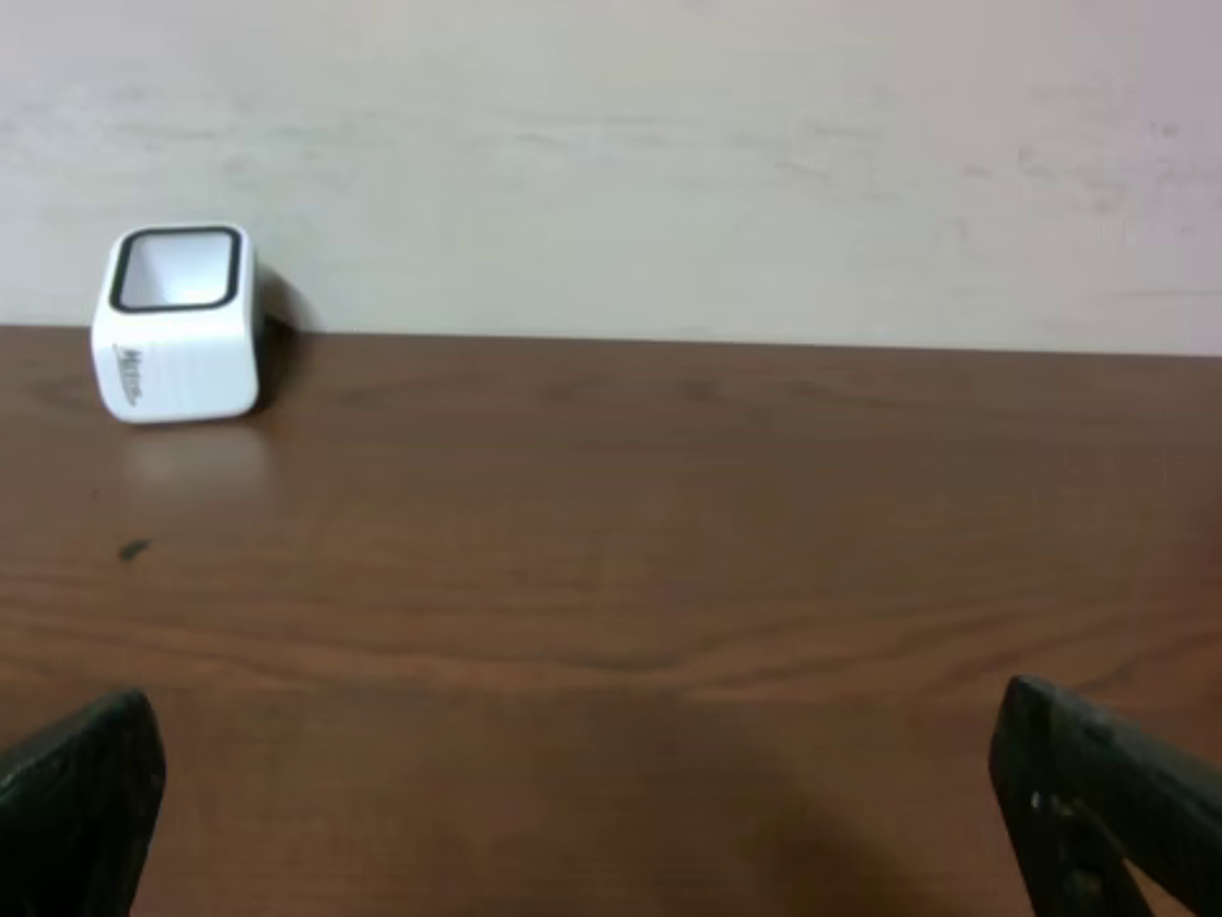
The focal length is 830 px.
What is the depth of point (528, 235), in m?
0.58
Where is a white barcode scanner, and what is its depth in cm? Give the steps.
Position in the image: (176, 309)
Edge pixels: (92, 323), (258, 323)
Size in pixels = 258 - 92 = 166 px
Physical size ≈ 9.0 cm
Distance from the camera = focal length * physical size / size in pixels = 830 * 9.0 / 166 = 45.0 cm
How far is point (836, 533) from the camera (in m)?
0.41
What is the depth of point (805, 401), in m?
0.53
